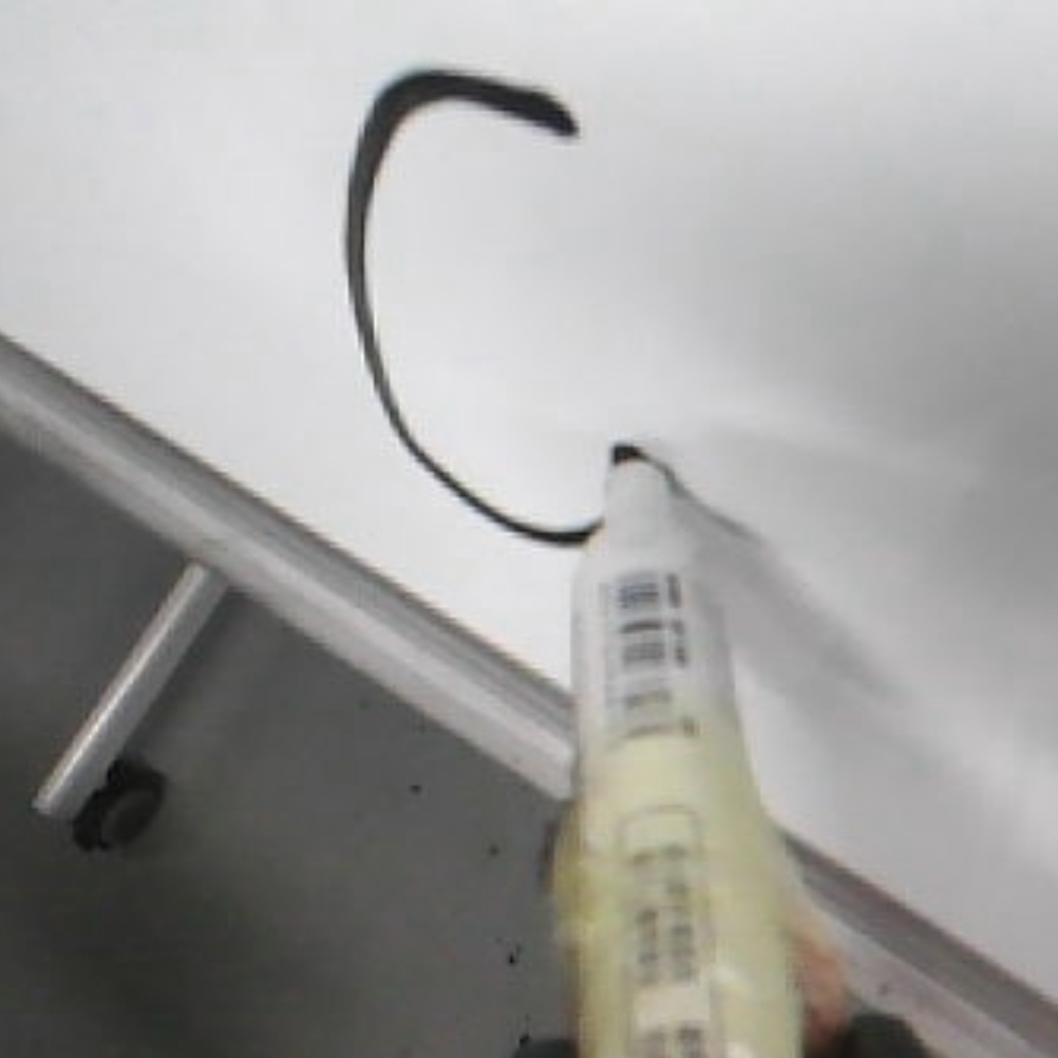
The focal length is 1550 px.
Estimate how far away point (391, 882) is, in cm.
112.7
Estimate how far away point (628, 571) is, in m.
0.14
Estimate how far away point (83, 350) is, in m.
0.23
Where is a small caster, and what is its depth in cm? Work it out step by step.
Location: (128, 799)
Edges: (92, 851), (148, 766)
Span in pixels = √((148 - 92)² + (851 - 766)²) = 102 px
Physical span ≈ 7.4 cm
Depth = focal length · physical span / span in pixels = 1550 · 7.4 / 102 = 112.5 cm
